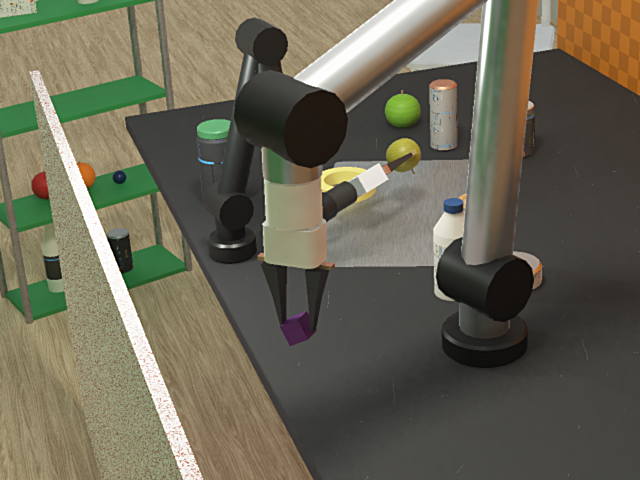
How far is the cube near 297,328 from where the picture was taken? 5.3 feet
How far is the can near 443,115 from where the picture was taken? 8.2 feet
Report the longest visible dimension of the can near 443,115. 0.5 feet
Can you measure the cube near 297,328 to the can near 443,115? 3.3 feet
